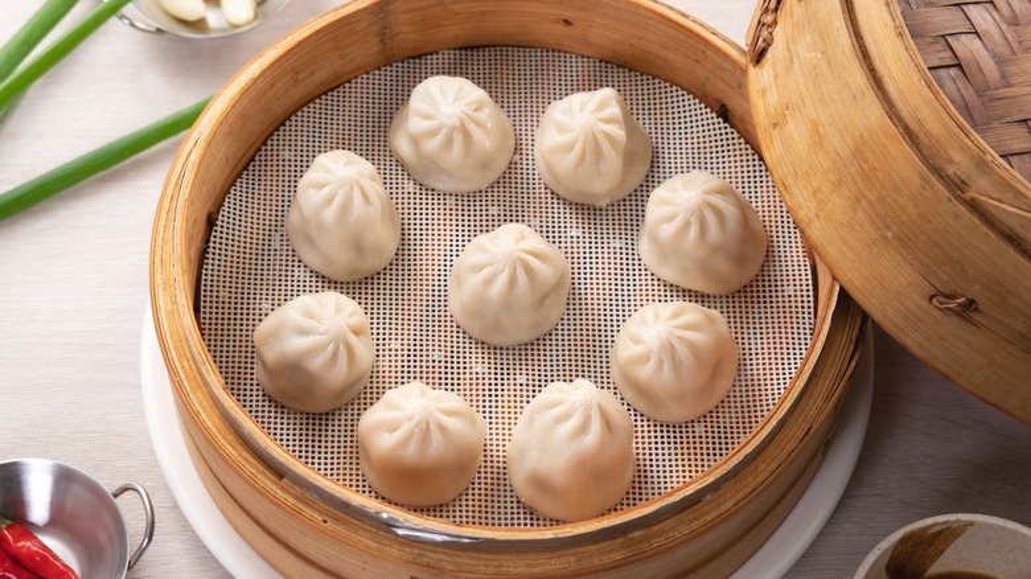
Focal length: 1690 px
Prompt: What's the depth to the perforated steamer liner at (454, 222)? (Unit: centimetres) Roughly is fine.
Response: 64

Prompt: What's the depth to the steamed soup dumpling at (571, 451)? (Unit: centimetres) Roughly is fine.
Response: 57

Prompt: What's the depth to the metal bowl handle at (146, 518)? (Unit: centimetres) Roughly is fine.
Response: 62

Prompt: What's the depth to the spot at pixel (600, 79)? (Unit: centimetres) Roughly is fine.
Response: 67

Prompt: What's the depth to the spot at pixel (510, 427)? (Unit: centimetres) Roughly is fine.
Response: 60

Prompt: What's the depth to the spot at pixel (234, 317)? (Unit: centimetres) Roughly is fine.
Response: 61

